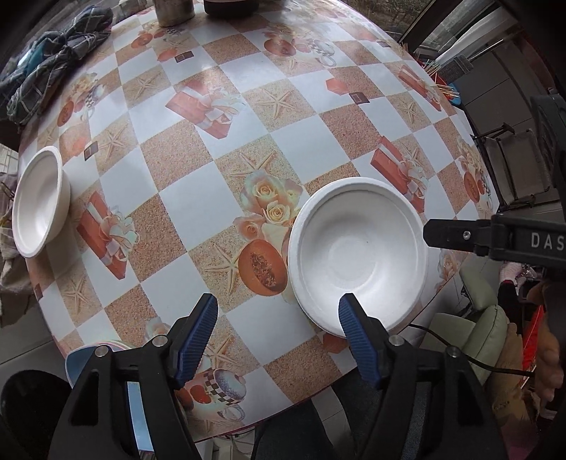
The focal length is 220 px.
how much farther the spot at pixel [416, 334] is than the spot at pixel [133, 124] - 592 mm.
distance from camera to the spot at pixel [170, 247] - 178 mm.
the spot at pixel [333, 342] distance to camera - 194 mm.
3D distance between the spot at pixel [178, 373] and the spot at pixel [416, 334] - 1032 mm.
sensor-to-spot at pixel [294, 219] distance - 195 mm.
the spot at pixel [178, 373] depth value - 60 mm.
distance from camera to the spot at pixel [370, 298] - 186 mm.
